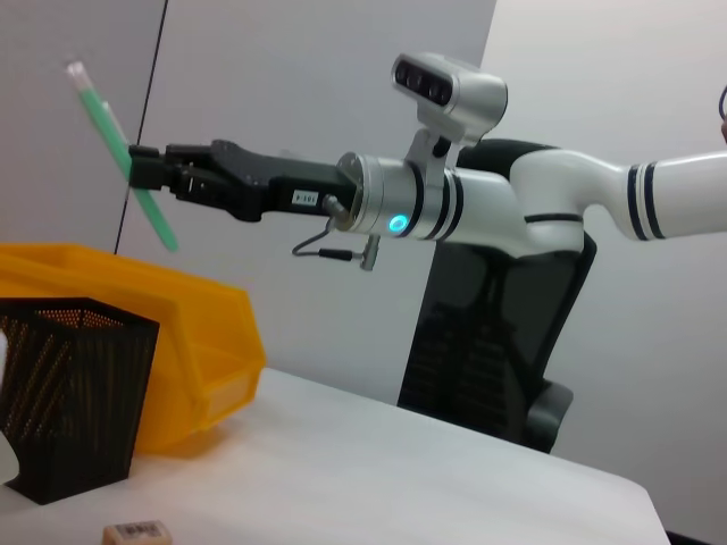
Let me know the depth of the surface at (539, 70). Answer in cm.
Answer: 225.1 cm
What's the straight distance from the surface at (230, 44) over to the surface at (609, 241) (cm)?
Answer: 184.5 cm
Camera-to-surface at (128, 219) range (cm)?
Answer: 88.9 cm
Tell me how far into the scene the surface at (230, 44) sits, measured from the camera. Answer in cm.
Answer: 86.2 cm
